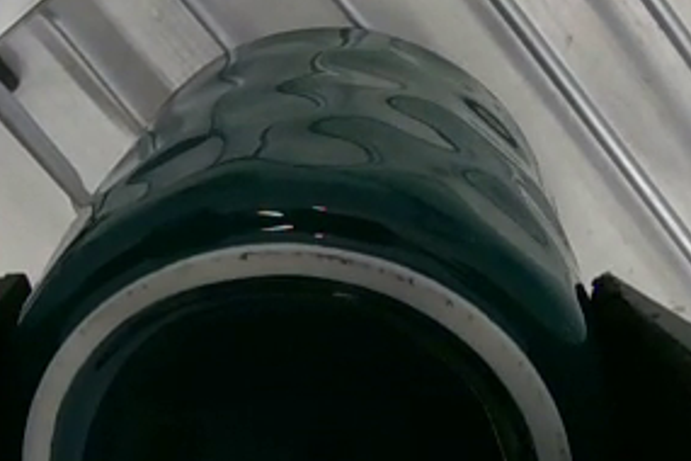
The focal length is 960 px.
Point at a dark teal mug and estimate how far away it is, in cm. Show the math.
Location: (311, 457)
Opposite edges: (10, 370), (600, 370)
Apparent span = 600 - 10 = 590 px
True span ≈ 6.6 cm
Distance = focal length * true span / apparent span = 960 * 6.6 / 590 = 10.7 cm
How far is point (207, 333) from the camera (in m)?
0.10
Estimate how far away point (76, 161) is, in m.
0.25
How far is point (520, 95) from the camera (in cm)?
23.5
